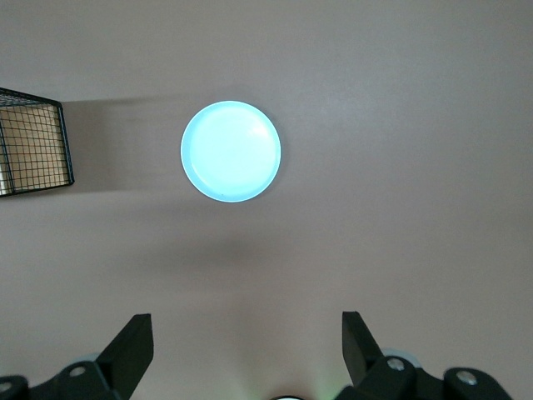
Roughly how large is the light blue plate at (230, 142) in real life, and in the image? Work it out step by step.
Real size ~ 18.6 cm
Edges: (230, 101), (230, 202)
Size in the image = 202 - 101 = 101 px
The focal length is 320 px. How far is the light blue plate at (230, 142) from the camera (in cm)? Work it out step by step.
Depth = focal length * real size / size in the image = 320 * 18.6 / 101 = 58.9 cm
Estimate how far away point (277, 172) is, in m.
0.616
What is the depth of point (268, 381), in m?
0.692
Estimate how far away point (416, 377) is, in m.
0.099
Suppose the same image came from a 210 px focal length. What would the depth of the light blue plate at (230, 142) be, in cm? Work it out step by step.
Depth = focal length * real size / size in the image = 210 * 18.6 / 101 = 38.7 cm
